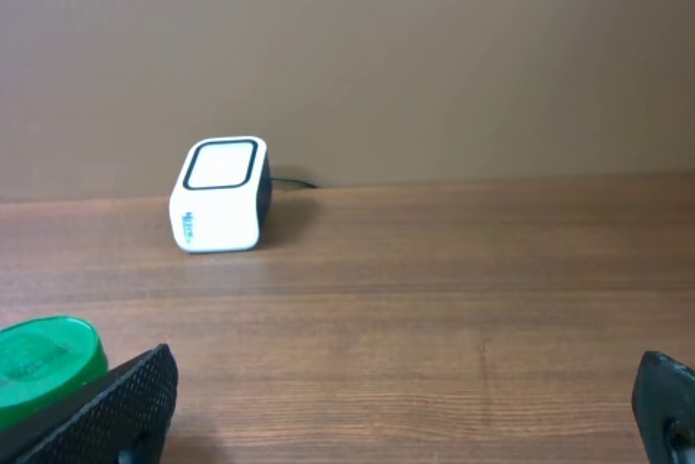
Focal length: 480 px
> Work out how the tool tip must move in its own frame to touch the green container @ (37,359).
The gripper should go 19.6 cm to the left, 10.9 cm down and 11.8 cm forward.
